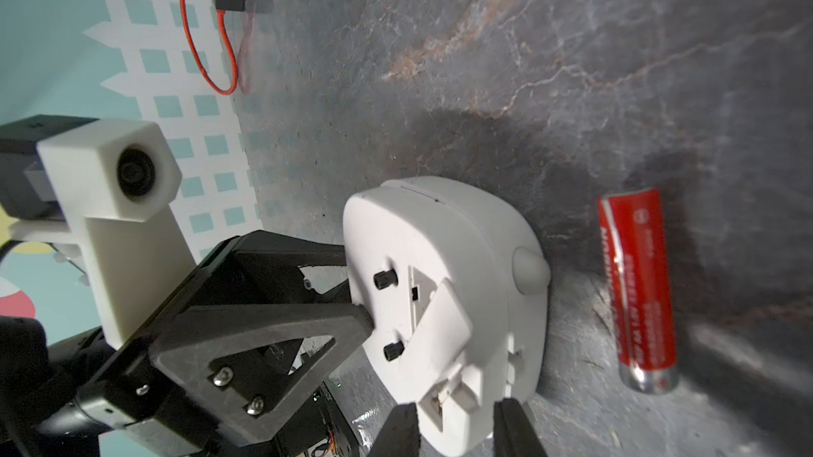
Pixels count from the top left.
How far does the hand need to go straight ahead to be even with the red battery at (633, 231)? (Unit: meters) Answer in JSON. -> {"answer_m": 0.009}
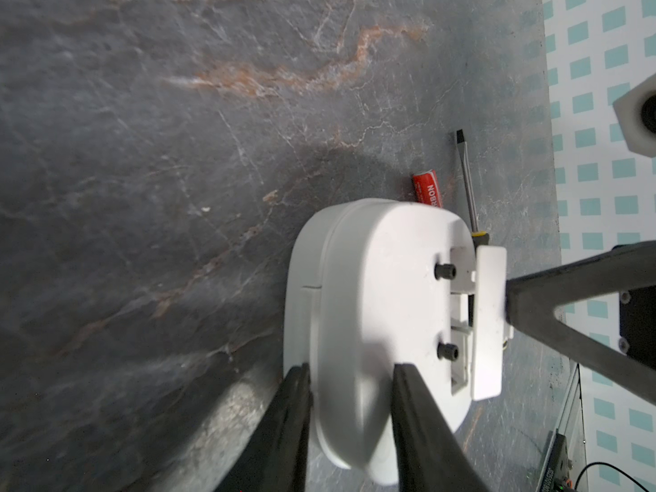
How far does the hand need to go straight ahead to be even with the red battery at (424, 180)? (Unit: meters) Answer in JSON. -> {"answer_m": 0.106}
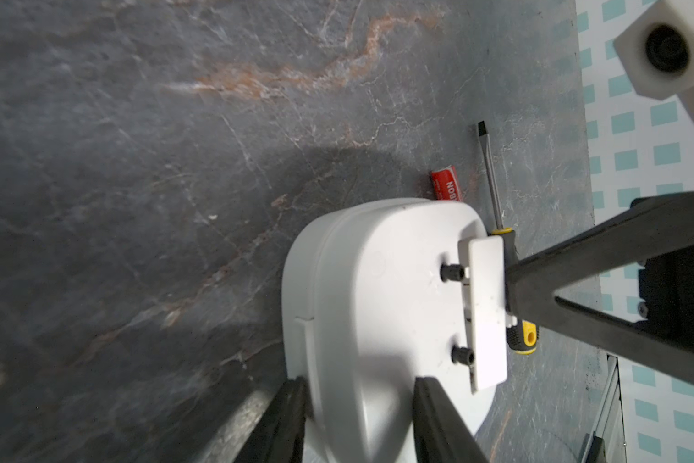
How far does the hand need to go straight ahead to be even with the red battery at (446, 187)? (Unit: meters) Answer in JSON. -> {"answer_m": 0.103}
